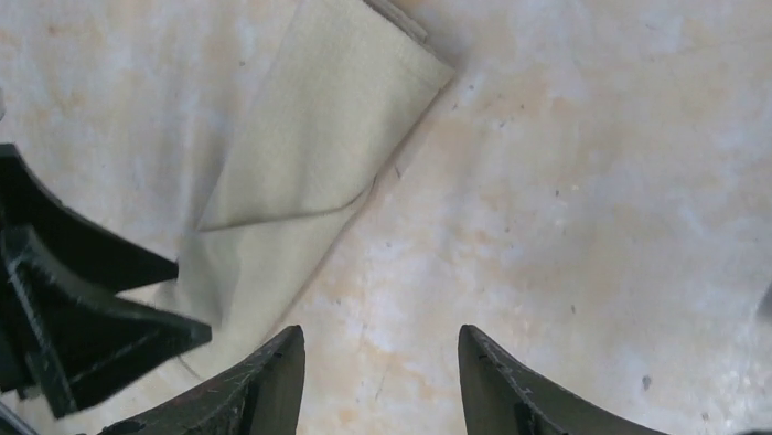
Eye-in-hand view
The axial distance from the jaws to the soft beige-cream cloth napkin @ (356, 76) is 15.1 cm.
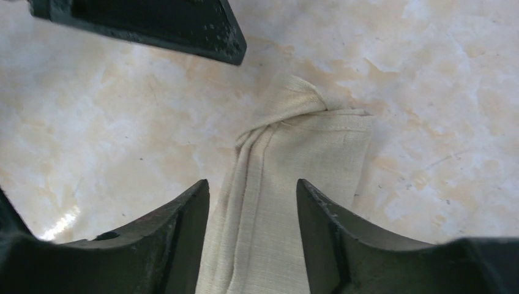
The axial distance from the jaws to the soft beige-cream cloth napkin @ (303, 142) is 3.9 cm.
